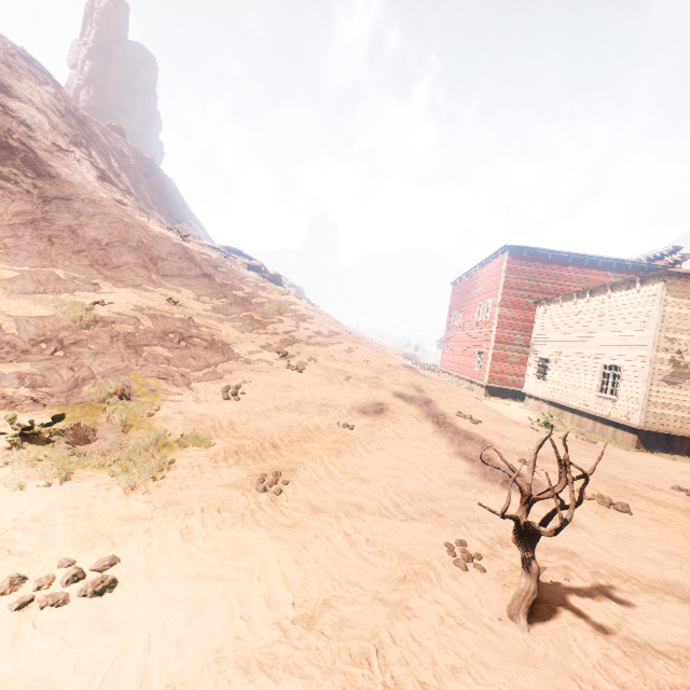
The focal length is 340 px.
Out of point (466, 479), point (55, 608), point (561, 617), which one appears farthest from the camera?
point (466, 479)

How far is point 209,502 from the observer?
480 cm

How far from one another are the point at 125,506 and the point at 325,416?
5.09m

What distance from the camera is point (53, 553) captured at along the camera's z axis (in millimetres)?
3416

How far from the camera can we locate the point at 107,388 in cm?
766

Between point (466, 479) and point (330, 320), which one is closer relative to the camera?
point (466, 479)

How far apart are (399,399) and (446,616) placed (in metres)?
7.76

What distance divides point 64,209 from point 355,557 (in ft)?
57.5

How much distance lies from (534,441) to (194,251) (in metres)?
17.2

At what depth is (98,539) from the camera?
12.2ft

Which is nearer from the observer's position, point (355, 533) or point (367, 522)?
point (355, 533)

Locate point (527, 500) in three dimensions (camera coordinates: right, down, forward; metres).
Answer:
(1.98, 1.69, 3.75)

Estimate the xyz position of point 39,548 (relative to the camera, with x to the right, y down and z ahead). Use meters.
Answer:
(-3.09, 2.05, 3.49)

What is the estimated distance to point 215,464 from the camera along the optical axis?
6.07 meters

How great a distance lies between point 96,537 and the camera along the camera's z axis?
3.75 m

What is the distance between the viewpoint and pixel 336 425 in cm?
857

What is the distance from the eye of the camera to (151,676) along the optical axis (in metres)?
2.43

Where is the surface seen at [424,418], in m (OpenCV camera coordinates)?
(2.29, 2.13, 9.96)

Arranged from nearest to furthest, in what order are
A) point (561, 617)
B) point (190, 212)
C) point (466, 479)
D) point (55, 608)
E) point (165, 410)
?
point (55, 608), point (561, 617), point (466, 479), point (165, 410), point (190, 212)

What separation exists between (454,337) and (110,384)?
1305 inches

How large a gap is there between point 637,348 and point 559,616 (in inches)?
584

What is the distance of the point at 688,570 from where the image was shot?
4.97 meters
